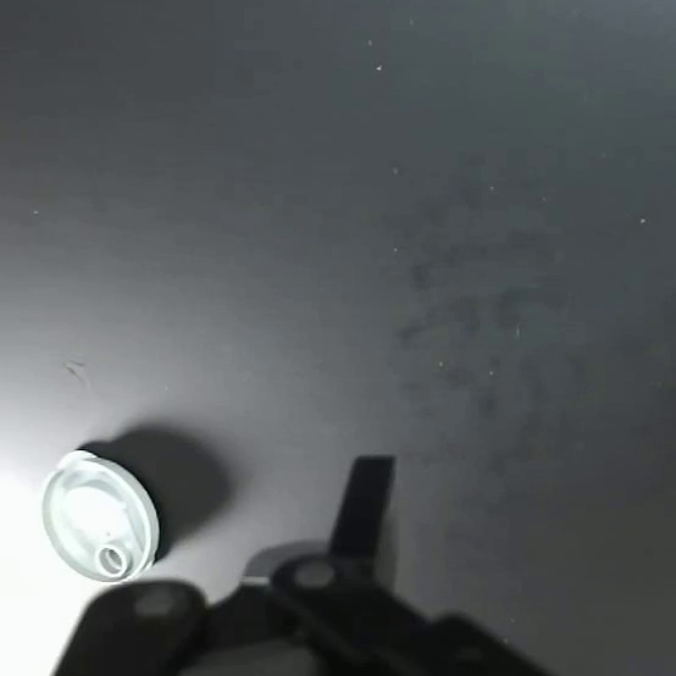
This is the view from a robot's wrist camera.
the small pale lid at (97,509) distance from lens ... 600 millimeters
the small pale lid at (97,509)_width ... 90 millimeters
